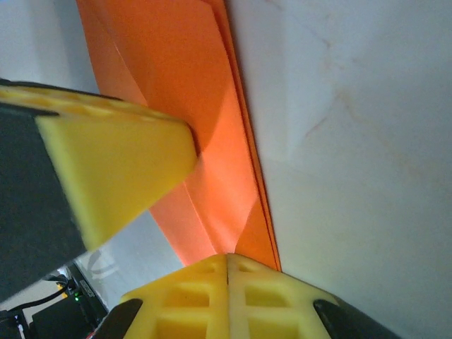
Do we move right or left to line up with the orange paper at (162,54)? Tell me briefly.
Left!

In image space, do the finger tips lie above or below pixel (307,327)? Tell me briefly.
In the photo, the finger tips are above pixel (307,327).

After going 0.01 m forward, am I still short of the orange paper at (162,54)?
Yes.

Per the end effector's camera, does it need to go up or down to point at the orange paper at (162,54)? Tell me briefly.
Needs to go up.

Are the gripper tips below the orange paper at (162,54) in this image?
Yes.

